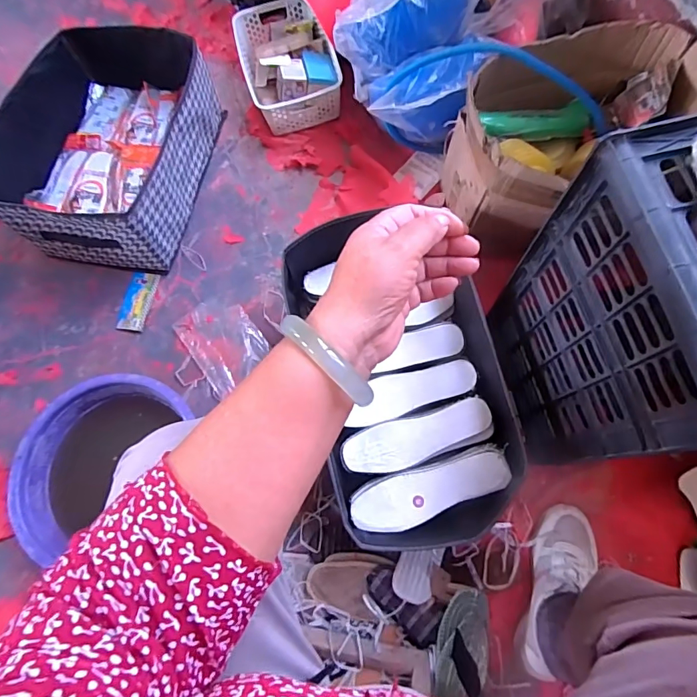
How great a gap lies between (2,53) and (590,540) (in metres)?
1.710

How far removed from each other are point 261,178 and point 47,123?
430mm

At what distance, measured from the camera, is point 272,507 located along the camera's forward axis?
0.264 meters

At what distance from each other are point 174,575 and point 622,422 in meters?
0.463

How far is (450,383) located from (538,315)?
0.539 ft

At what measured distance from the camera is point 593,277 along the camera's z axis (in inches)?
18.64

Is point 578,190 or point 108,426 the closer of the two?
point 578,190

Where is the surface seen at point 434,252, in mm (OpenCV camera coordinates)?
(63, -72, 330)

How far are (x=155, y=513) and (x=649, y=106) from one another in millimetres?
896

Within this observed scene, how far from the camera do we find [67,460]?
759mm

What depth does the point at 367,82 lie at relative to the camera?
87.5 cm

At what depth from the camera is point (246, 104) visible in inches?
41.56

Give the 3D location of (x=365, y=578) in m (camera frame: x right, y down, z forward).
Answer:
(0.026, 0.351, 0.697)

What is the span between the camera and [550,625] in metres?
0.601

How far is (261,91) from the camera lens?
3.247ft

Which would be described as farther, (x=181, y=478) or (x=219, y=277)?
(x=219, y=277)

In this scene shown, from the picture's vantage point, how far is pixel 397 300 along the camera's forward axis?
271 millimetres

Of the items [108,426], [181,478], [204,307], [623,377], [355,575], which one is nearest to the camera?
[181,478]

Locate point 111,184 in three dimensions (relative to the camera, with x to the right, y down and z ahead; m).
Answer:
(-0.475, -0.332, 0.899)

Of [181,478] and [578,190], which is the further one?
[578,190]

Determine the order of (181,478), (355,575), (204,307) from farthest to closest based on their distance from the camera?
(204,307) > (355,575) > (181,478)

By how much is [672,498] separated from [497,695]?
1.340 feet

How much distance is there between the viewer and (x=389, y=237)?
27.6 centimetres
